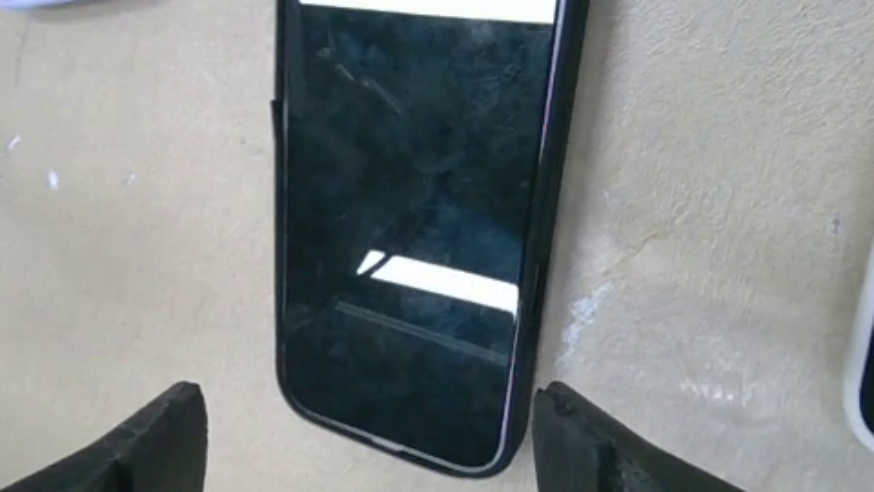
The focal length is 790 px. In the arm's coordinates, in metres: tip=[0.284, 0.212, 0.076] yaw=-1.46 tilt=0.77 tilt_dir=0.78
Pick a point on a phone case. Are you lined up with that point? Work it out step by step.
Phone case: at (538, 232)
Going straight down, the gripper lands at: (488, 319)
Gap right in the image ≈ 0.010 m
Gap up in the image ≈ 0.022 m
Image right, in the arm's axes = (cos(yaw), sin(yaw)) = (cos(-1.46), sin(-1.46)) = (0.111, -0.994)
Image up, in the arm's axes = (-sin(yaw), cos(yaw)) = (0.994, 0.111)
Move = gap right × image right + gap up × image up = 0.010 × (0.111, -0.994) + 0.022 × (0.994, 0.111) = (0.023, -0.007) m
Target = tip + move = (0.284, 0.212) + (0.023, -0.007) = (0.307, 0.205) m
Distance to move = √(0.023² + (-0.007)²) = 0.024 m
Lined up (within 0.02 m)? 0.024 ≥ 0.02, so no
